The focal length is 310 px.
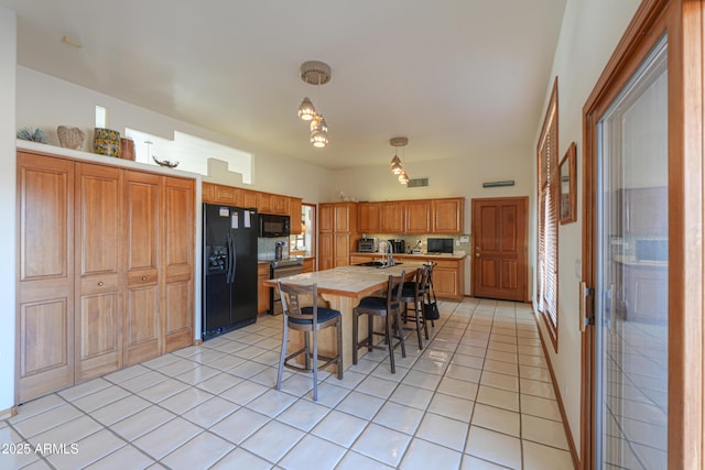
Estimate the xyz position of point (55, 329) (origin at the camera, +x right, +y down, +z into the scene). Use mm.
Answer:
(-2592, 827, 2666)

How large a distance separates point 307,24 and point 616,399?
3001 mm

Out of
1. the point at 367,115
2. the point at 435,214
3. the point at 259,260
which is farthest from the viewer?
the point at 435,214

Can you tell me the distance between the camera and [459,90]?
136 inches

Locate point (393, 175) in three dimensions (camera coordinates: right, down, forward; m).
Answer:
(0.98, -1.42, 7.28)

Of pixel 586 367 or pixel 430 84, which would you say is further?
pixel 430 84

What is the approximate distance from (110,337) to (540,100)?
5.47 meters

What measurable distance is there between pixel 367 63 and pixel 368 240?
476 cm

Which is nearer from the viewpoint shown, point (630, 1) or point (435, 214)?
point (630, 1)

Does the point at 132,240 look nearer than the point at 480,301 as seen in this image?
Yes

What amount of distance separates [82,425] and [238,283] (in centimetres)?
226

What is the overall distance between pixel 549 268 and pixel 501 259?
9.81ft

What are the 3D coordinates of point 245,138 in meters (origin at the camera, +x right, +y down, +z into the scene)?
(-1.82, -1.64, 5.18)

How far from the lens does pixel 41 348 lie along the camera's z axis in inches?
102

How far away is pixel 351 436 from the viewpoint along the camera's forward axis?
211cm

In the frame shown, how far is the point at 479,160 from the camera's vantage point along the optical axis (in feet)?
21.0

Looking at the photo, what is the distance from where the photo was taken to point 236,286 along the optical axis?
431 centimetres

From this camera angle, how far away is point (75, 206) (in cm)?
279

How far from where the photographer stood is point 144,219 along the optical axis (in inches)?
129

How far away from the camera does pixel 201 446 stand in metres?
2.01

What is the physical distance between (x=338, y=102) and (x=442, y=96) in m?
1.23

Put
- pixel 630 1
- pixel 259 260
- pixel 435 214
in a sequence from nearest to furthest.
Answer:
pixel 630 1
pixel 259 260
pixel 435 214

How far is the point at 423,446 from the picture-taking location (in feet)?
6.61
